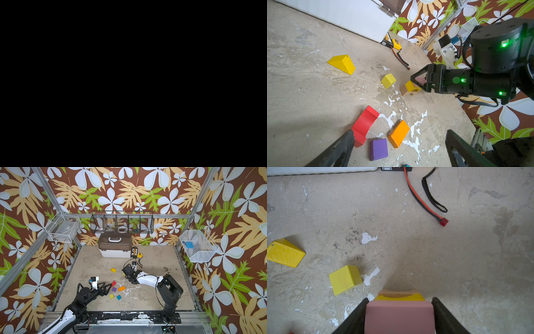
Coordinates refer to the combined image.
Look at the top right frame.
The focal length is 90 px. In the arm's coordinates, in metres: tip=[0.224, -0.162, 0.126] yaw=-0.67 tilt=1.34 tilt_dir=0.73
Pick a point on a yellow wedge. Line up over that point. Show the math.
Yellow wedge: pixel (342, 64)
Where the gripper would land: (357, 158)
Gap right in the picture ~ -0.096 m
Gap up in the picture ~ 0.156 m
Picture right, in the arm's axes = (cos(yaw), sin(yaw)) = (cos(-0.67), sin(-0.67)) = (0.784, -0.621)
Picture up, in the arm's axes = (-sin(yaw), cos(yaw)) = (0.621, 0.784)
Move = gap right * picture right + gap up * picture up = -0.096 * (0.784, -0.621) + 0.156 * (0.621, 0.784) = (0.022, 0.182) m
Target = tip + move = (0.224, -0.162) + (0.022, 0.182) = (0.246, 0.020) m
Length of the move = sqrt(0.022**2 + 0.182**2) = 0.183 m
Already lined up (within 0.02 m)? 0.183 >= 0.02, so no
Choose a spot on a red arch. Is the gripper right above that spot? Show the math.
Red arch: pixel (363, 124)
Where the gripper would land: (357, 158)
Gap right in the picture ~ -0.008 m (measured in the arm's xy plane; from this camera angle, the point appears right of the landing spot)
Gap up in the picture ~ 0.049 m
Picture right, in the arm's axes = (cos(yaw), sin(yaw)) = (cos(-0.67), sin(-0.67)) = (0.784, -0.621)
Picture up, in the arm's axes = (-sin(yaw), cos(yaw)) = (0.621, 0.784)
Move = gap right * picture right + gap up * picture up = -0.008 * (0.784, -0.621) + 0.049 * (0.621, 0.784) = (0.024, 0.043) m
Target = tip + move = (0.224, -0.162) + (0.024, 0.043) = (0.248, -0.119) m
Length of the move = sqrt(0.024**2 + 0.043**2) = 0.049 m
Lined up (within 0.02 m)? 0.049 >= 0.02, so no
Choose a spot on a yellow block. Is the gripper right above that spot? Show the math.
Yellow block: pixel (409, 86)
Where the gripper would land: (357, 158)
Gap right in the picture ~ 0.095 m
Gap up in the picture ~ 0.178 m
Picture right, in the arm's axes = (cos(yaw), sin(yaw)) = (cos(-0.67), sin(-0.67)) = (0.784, -0.621)
Picture up, in the arm's axes = (-sin(yaw), cos(yaw)) = (0.621, 0.784)
Move = gap right * picture right + gap up * picture up = 0.095 * (0.784, -0.621) + 0.178 * (0.621, 0.784) = (0.185, 0.081) m
Target = tip + move = (0.224, -0.162) + (0.185, 0.081) = (0.409, -0.081) m
Length of the move = sqrt(0.185**2 + 0.081**2) = 0.202 m
Lined up (within 0.02 m)? 0.202 >= 0.02, so no
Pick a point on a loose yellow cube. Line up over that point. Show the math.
Loose yellow cube: pixel (388, 81)
Where the gripper would land: (357, 158)
Gap right in the picture ~ 0.026 m
Gap up in the picture ~ 0.174 m
Picture right, in the arm's axes = (cos(yaw), sin(yaw)) = (cos(-0.67), sin(-0.67)) = (0.784, -0.621)
Picture up, in the arm's axes = (-sin(yaw), cos(yaw)) = (0.621, 0.784)
Move = gap right * picture right + gap up * picture up = 0.026 * (0.784, -0.621) + 0.174 * (0.621, 0.784) = (0.128, 0.120) m
Target = tip + move = (0.224, -0.162) + (0.128, 0.120) = (0.352, -0.042) m
Length of the move = sqrt(0.128**2 + 0.120**2) = 0.175 m
Already lined up (within 0.02 m)? 0.175 >= 0.02, so no
